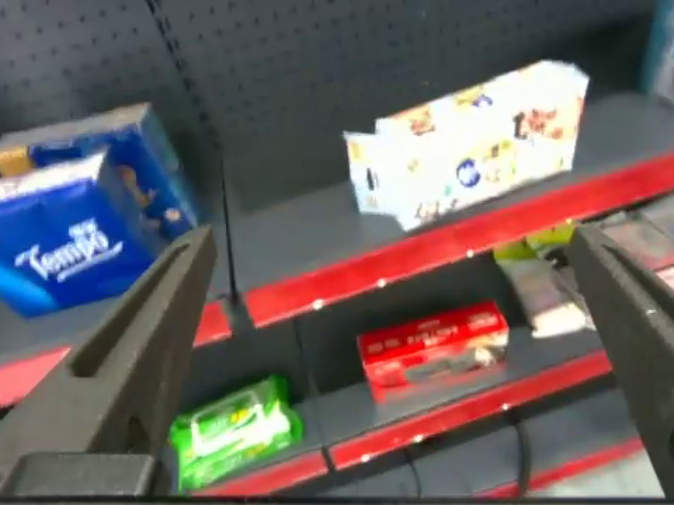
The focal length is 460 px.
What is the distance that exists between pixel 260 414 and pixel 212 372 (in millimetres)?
205

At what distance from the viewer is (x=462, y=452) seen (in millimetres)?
1029

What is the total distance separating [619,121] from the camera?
538 mm

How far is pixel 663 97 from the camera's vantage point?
55.1 centimetres

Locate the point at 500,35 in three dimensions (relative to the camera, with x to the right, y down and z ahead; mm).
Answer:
(245, -325, 673)

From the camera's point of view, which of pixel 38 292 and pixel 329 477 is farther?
pixel 329 477

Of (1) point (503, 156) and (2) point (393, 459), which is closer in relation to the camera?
(1) point (503, 156)

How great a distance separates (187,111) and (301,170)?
0.620ft

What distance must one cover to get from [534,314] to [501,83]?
0.483 metres

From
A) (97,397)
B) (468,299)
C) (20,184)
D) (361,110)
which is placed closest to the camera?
(97,397)

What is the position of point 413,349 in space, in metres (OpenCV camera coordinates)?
(0.119, 0.154, 0.702)

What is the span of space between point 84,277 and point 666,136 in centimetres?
65.4

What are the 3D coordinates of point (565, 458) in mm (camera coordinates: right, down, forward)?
(516, 468, 990)

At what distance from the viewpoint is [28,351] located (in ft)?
1.527

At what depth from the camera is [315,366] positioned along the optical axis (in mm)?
857

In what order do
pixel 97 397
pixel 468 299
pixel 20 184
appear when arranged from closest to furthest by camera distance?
pixel 97 397
pixel 20 184
pixel 468 299

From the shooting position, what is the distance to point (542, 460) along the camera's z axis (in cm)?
99.5

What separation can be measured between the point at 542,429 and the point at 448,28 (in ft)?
2.936

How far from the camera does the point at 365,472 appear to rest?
1.040 m

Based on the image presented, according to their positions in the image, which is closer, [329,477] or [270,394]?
[270,394]

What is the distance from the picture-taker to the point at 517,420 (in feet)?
3.454

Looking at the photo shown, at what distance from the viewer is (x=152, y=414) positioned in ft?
0.285

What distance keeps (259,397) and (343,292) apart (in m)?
0.365
